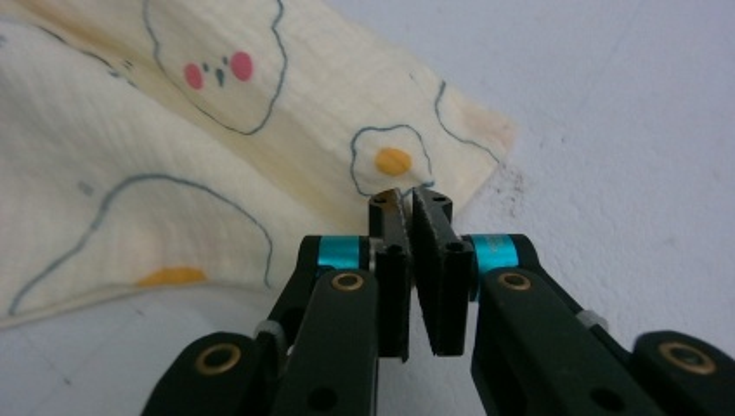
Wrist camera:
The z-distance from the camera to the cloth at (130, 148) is 12 cm.
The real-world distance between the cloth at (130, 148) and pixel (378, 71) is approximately 10 cm.
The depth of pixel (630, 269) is 13 cm.
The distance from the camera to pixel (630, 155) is 15 cm.
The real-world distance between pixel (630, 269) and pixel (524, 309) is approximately 9 cm.
